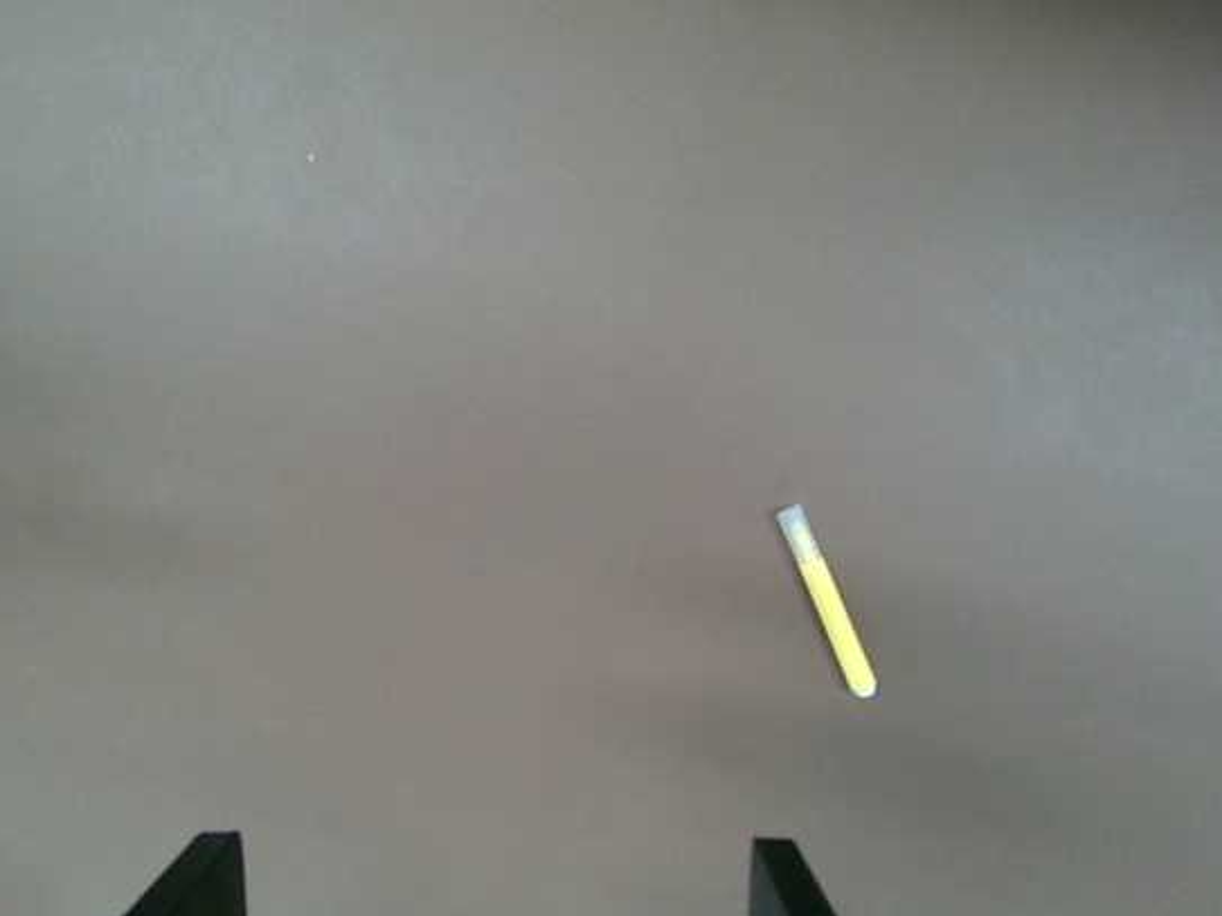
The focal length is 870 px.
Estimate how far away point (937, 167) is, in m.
0.480
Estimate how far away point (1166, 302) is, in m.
0.490
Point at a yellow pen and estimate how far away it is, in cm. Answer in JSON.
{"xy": [795, 527], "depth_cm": 52.4}
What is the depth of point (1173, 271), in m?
0.487
